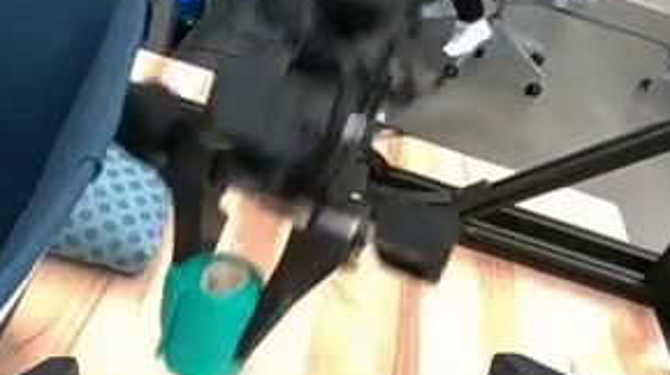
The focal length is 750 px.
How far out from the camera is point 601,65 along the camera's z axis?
4.288m

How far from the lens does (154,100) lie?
0.390m

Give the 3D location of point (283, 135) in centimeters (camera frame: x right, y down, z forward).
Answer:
(-2.3, -2.2, 32.9)

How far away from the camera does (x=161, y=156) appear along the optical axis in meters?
0.379

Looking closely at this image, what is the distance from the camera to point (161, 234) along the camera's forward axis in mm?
578

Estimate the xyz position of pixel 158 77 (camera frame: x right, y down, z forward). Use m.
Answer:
(-0.200, -0.124, 0.842)

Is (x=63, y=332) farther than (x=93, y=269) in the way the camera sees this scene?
No

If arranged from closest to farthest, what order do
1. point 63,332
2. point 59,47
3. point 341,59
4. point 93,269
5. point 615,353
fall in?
point 341,59
point 59,47
point 63,332
point 93,269
point 615,353

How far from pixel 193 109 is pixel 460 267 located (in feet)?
1.309

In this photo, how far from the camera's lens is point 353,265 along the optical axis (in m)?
0.372

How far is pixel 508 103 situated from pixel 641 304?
281.2 cm

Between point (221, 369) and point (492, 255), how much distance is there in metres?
0.441

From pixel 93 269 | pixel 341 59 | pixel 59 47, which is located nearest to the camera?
pixel 341 59

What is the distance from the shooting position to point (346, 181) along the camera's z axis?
0.385m

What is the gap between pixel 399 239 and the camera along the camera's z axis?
35.4 cm

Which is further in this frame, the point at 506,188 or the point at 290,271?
the point at 506,188

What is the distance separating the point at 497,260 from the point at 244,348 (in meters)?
0.429

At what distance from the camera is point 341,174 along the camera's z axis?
0.378 meters

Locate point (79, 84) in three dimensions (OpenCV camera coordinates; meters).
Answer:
(-0.143, -0.058, 0.409)

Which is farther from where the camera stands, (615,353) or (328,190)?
(615,353)

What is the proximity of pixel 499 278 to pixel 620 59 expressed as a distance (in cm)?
409.1

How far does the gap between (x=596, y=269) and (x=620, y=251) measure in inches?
1.93

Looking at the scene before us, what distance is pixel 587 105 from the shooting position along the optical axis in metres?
3.751
